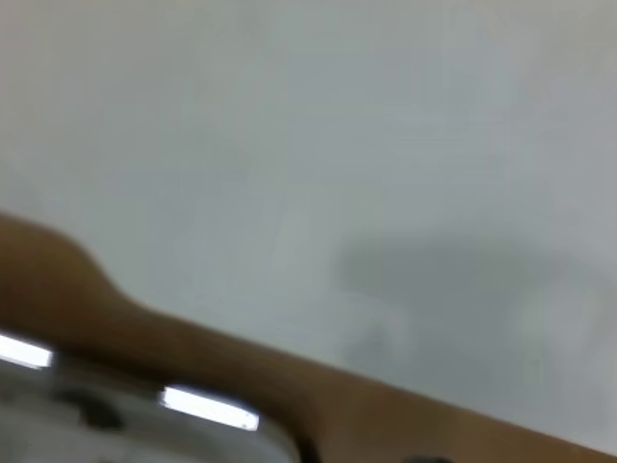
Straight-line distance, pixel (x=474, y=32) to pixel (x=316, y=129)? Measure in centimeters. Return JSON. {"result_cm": 9.8}
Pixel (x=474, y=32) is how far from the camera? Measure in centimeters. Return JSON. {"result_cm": 48.4}
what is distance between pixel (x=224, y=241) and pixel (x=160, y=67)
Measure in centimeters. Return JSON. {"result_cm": 10.0}
